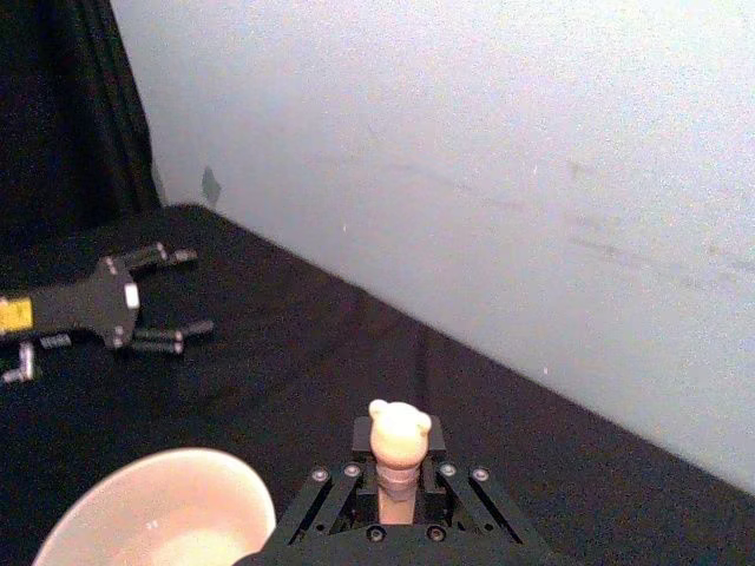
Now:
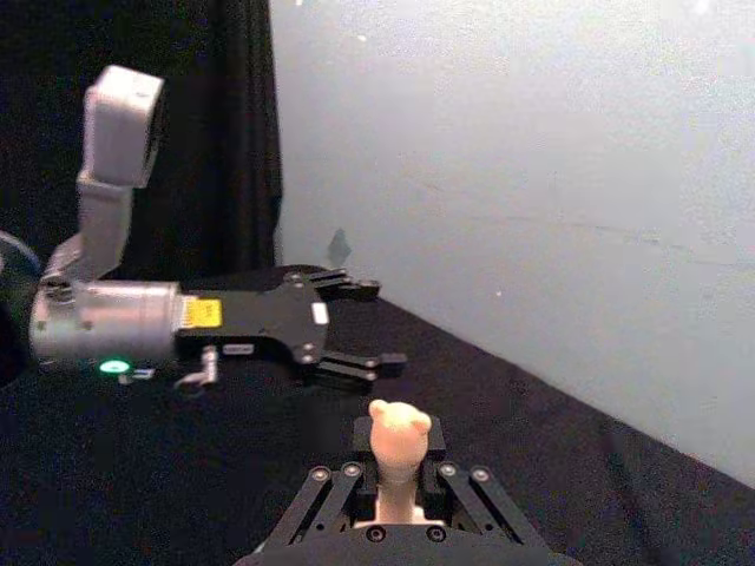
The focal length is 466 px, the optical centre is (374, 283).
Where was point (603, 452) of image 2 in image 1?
[416, 360]
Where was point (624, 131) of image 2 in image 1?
[415, 79]
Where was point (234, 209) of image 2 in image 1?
[99, 150]
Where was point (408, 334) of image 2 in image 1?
[273, 268]
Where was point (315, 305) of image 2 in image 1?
[127, 288]
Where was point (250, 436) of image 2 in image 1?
[114, 390]
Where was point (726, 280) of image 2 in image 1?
[496, 214]
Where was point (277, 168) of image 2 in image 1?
[137, 101]
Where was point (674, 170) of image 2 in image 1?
[454, 117]
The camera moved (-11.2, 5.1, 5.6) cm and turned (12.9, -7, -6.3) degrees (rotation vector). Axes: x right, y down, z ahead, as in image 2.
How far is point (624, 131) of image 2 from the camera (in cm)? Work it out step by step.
Match in image 1: (415, 79)
Lens distortion: small
With the camera's turn undone = (415, 79) rotated by (-12.9, 7, 6.3) degrees = (484, 200)
Disparity in x = 484 − 624 = -140 px
Pixels from centre = 484 − 374 = 110 px
Depth = (focal length × move right − pixels from centre × move ahead) ÷ disparity = (466 × (-11.2) − 110 × 5.6) ÷ (-140) = (-5219.2 − 616) ÷ (-140) = -5835.2 ÷ (-140) = 41.7 cm
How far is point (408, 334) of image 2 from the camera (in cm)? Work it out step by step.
Match in image 1: (273, 268)
Lens distortion: small
With the camera's turn undone = (273, 268) rotated by (-12.9, 7, 6.3) degrees = (327, 365)
Disparity in x = 327 − 408 = -81 px
Pixels from centre = 327 − 374 = -47 px
Depth = (focal length × move right − pixels from centre × move ahead) ÷ disparity = (466 × (-11.2) − (-47) × 5.6) ÷ (-81) = (-5219.2 − (-263.2)) ÷ (-81) = -4956 ÷ (-81) = 61.2 cm
